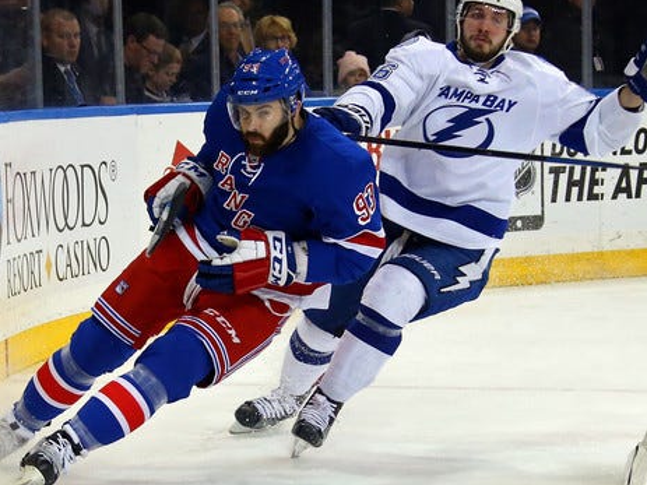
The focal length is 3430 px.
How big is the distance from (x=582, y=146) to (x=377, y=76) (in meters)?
0.56

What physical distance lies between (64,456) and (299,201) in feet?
2.35

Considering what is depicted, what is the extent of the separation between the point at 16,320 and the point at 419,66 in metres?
2.30

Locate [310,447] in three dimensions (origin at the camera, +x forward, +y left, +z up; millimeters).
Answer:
(8271, 30, -495)

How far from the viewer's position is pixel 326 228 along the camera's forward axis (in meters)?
6.99

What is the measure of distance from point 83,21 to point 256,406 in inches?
144

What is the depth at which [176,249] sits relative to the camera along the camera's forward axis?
7325mm

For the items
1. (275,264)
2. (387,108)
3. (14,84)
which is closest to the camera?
(275,264)

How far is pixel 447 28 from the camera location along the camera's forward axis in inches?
580

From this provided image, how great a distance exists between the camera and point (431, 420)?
9.03 meters

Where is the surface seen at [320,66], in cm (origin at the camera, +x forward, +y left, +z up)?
(1438, 1, 74)

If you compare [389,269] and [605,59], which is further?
[605,59]

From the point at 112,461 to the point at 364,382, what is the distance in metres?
0.61

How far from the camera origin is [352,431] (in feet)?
28.7

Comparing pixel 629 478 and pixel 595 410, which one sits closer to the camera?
pixel 629 478

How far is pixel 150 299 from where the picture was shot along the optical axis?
7.26 m

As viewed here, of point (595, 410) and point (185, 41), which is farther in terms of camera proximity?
point (185, 41)

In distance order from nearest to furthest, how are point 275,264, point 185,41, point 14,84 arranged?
point 275,264 < point 14,84 < point 185,41

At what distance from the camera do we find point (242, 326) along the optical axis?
23.1ft

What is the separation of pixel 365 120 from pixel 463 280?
0.53 metres

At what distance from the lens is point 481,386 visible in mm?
9997

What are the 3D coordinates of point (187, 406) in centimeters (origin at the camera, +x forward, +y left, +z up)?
(937, 37, -45)

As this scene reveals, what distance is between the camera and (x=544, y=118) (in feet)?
27.7
